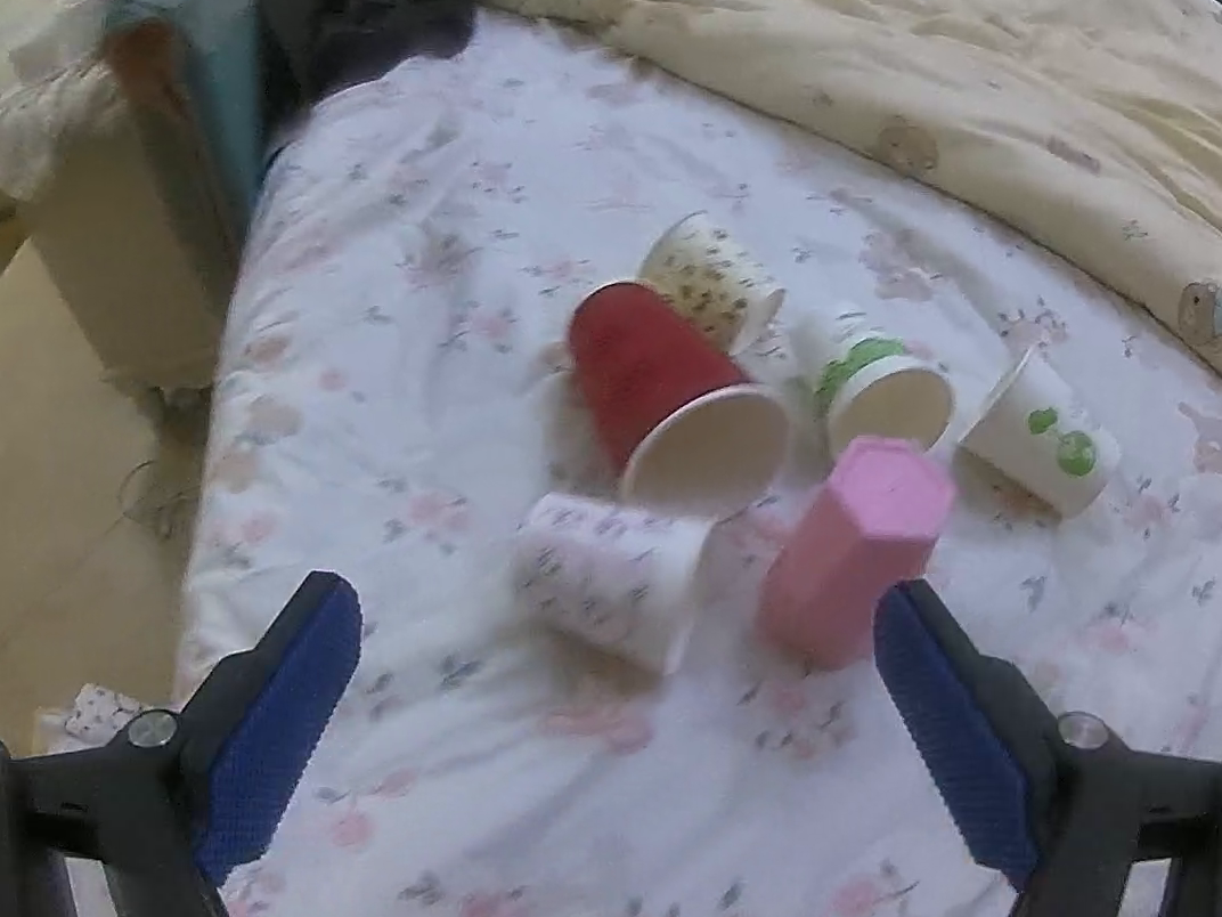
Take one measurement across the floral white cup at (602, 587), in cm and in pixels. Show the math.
Physical size ≈ 5.8 cm
Opposite edges: (588, 644), (625, 505)
Size in the image = √((625 - 588)² + (644 - 505)²) = 144 px
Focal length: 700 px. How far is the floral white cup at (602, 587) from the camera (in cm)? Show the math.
Depth = focal length × physical size / size in the image = 700 × 5.8 / 144 = 28.2 cm
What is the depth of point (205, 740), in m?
0.065
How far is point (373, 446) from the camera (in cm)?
36.5
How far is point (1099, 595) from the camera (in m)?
0.303
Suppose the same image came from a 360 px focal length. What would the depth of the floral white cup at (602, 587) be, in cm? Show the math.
Depth = focal length × physical size / size in the image = 360 × 5.8 / 144 = 14.5 cm
